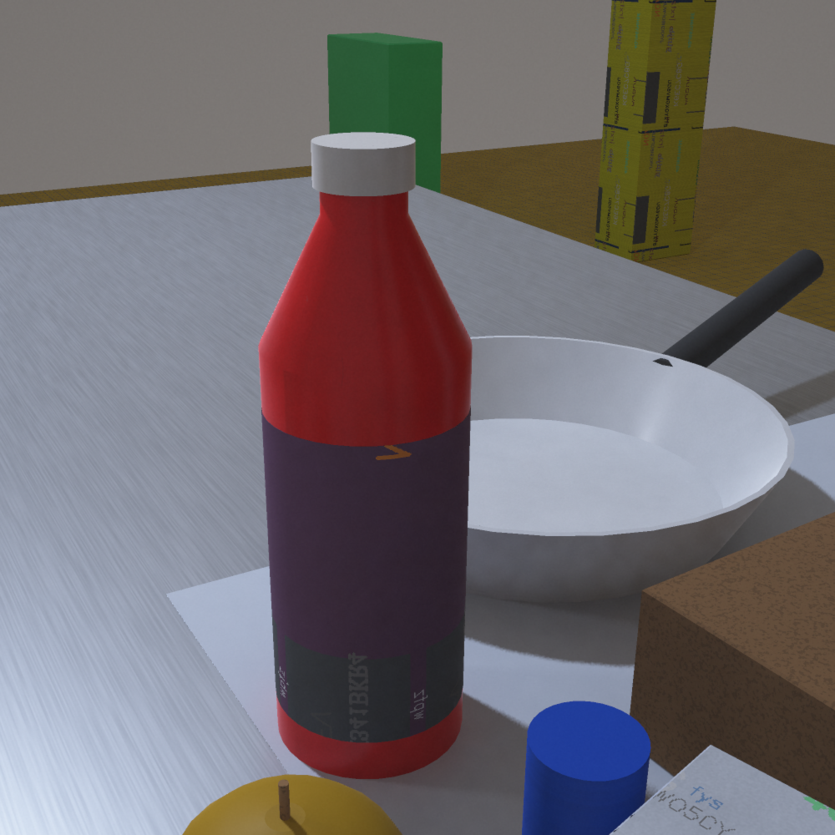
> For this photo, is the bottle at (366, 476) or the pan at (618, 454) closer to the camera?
the bottle
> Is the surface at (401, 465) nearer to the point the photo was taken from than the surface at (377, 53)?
yes
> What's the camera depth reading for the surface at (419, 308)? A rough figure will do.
approximately 0.32 meters
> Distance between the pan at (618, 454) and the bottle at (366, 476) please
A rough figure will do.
approximately 0.30 meters
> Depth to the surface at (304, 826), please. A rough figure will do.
approximately 0.26 meters
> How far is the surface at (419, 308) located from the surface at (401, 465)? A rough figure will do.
approximately 0.05 meters
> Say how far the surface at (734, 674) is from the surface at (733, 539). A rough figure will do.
approximately 0.19 meters
